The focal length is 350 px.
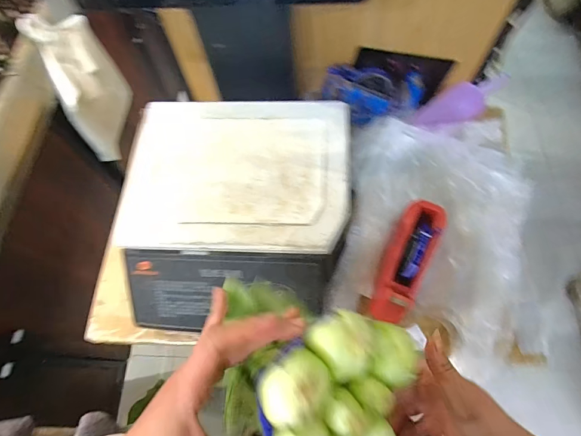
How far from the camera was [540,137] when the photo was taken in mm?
1713

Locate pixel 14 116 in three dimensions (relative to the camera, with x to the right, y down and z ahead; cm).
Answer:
(-64.2, -23.7, 80.7)

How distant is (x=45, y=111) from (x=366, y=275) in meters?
0.893

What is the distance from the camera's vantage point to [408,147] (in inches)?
28.48

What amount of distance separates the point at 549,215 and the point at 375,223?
141.9 cm

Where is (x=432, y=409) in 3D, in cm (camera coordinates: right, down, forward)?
(13.7, 18.5, 33.5)

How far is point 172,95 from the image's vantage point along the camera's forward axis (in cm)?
157.3

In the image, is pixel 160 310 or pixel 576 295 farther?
pixel 576 295

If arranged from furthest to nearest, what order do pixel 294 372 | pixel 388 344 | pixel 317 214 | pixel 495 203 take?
pixel 495 203, pixel 317 214, pixel 388 344, pixel 294 372

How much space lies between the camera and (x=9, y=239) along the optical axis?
30.43 inches

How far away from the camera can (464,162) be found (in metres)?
0.719

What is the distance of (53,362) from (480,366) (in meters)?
0.997

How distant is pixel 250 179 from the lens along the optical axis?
558 millimetres

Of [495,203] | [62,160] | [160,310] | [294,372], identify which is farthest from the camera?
[62,160]

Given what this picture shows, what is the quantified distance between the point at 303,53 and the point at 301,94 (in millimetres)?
92

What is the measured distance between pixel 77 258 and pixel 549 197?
6.380ft

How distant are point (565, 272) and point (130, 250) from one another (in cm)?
156.4

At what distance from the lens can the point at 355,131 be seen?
70.1 centimetres

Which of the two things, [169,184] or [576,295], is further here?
[576,295]

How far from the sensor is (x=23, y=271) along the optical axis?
32.03 inches

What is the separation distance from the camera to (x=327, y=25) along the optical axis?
0.617 metres

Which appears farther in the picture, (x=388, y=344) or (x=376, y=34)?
(x=376, y=34)

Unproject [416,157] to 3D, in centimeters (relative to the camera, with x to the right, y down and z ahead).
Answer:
(26.3, -12.5, 72.1)
